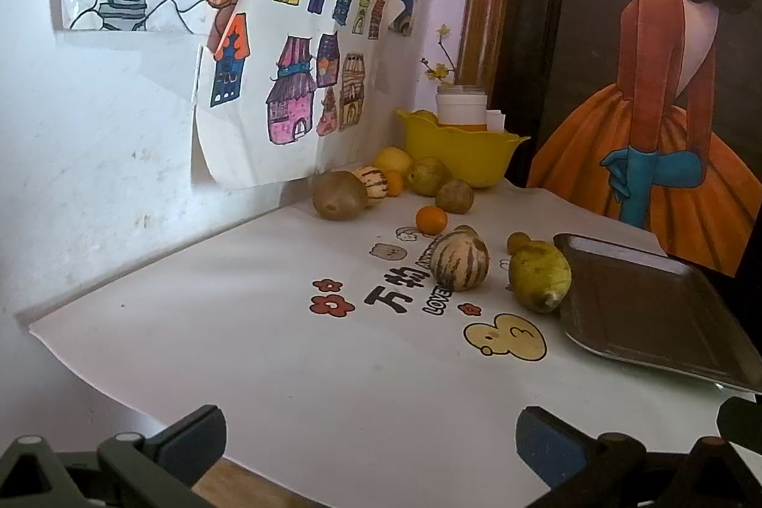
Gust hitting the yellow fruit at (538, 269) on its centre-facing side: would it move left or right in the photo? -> right
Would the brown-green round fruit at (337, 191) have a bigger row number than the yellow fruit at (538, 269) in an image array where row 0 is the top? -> no
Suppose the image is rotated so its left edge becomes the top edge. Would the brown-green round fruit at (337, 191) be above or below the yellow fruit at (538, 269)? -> above
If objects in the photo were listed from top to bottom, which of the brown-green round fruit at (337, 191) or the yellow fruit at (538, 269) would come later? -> the yellow fruit
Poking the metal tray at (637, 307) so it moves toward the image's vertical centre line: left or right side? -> right
